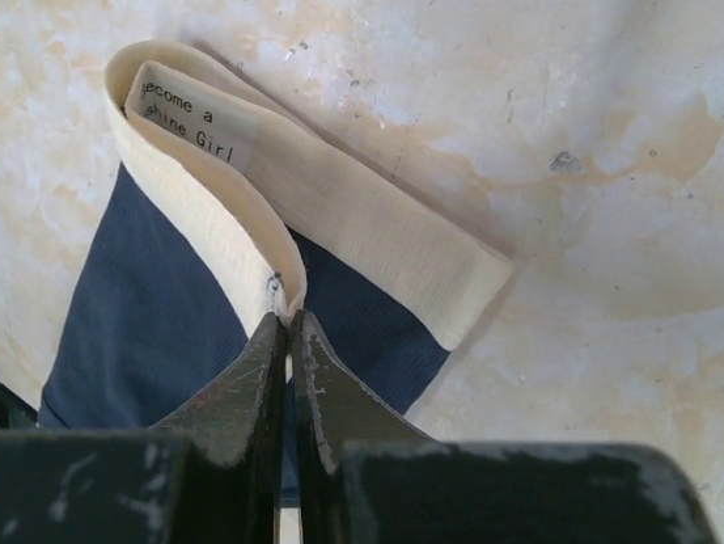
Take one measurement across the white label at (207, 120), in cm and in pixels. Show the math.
True size ≈ 4.5 cm
Opposite edges: (136, 82), (254, 145)
Size in pixels = √((254 - 136)² + (145 - 82)²) = 134 px
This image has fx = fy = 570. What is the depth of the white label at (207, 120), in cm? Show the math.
Depth = focal length · true size / size in pixels = 570 · 4.5 / 134 = 19.1 cm
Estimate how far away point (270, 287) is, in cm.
14.3
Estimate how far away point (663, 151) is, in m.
0.140
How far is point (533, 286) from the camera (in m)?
0.169
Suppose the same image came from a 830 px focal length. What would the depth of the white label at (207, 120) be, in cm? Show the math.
Depth = focal length · true size / size in pixels = 830 · 4.5 / 134 = 27.9 cm
